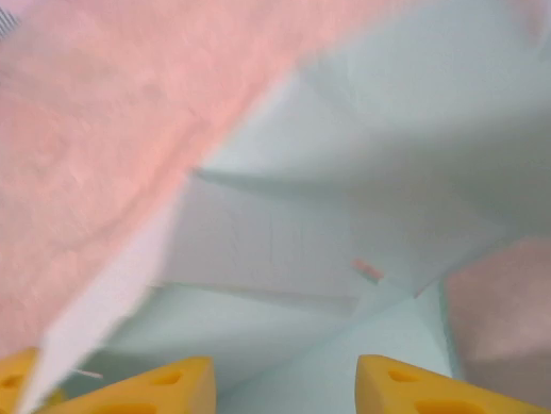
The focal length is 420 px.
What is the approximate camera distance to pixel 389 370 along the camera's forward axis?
0.080m

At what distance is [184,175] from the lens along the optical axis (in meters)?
0.304

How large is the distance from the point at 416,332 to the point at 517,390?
0.043 m

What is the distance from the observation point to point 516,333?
0.159 metres

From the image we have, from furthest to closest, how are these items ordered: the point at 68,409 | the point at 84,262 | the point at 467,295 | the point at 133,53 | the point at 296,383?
the point at 133,53, the point at 84,262, the point at 296,383, the point at 467,295, the point at 68,409

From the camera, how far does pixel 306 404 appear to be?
19.9cm

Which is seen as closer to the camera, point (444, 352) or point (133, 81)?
point (444, 352)

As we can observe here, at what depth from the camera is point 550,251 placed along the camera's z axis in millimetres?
158

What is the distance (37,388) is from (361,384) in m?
0.127

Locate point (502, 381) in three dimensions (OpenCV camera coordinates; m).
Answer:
(0.088, 0.067, 0.158)

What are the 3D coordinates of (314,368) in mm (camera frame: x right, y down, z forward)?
(19, 80, 203)

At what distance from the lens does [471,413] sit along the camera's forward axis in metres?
0.068

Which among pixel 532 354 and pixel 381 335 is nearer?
pixel 532 354

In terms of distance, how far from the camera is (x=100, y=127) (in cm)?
39.6

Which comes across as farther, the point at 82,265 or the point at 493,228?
the point at 82,265

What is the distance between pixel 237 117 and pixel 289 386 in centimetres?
17.1

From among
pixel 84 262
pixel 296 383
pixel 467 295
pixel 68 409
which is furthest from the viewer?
pixel 84 262

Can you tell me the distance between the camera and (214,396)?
94mm

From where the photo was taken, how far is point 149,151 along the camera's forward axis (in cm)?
33.7

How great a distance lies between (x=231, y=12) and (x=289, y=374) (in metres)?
0.254

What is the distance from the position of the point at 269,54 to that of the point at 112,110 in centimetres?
18.5

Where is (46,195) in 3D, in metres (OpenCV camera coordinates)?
(-0.240, -0.012, 0.436)
